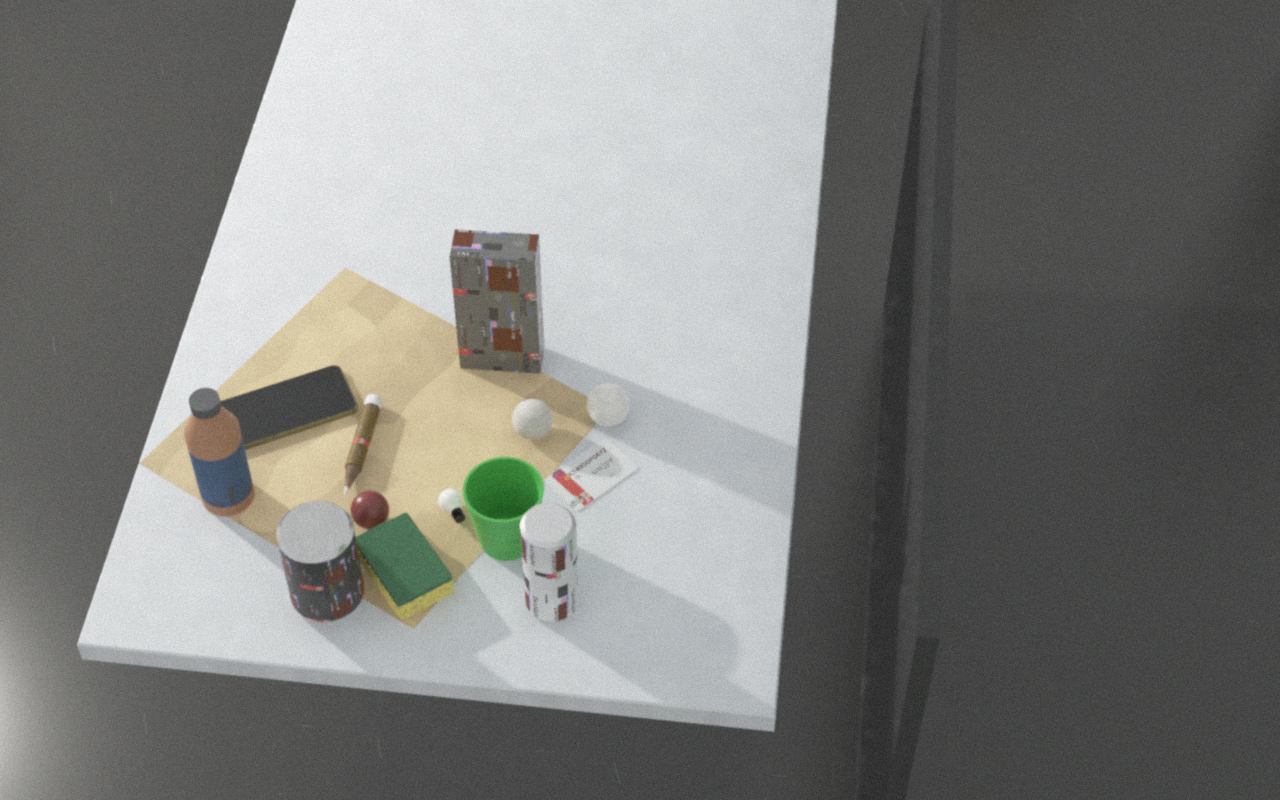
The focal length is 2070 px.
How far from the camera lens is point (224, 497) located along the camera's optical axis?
2097 mm

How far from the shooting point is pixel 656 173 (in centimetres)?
244.2

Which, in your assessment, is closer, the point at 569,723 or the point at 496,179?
the point at 496,179

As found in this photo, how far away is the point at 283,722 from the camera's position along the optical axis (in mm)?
2704

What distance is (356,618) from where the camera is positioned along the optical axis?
2.045 m

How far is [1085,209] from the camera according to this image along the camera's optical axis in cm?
330.4

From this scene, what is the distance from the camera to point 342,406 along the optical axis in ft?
7.232

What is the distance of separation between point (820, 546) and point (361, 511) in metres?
0.966

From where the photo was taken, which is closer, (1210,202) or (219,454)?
(219,454)

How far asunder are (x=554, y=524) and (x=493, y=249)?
1.063ft

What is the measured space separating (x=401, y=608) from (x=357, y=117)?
0.731 meters

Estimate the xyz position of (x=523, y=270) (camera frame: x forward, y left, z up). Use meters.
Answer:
(2.118, 0.119, 0.133)

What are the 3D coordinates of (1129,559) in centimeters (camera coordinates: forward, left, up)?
(287.4, -68.1, -22.2)

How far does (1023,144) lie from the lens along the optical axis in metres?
3.398

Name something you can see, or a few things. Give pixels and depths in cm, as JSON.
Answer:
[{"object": "ball", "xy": [608, 404], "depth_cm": 216.7}, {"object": "bulb", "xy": [452, 504], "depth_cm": 210.9}]

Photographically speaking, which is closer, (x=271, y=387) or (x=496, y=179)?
(x=271, y=387)

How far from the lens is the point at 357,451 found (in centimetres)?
215.4

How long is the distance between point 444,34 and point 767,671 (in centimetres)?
100.3
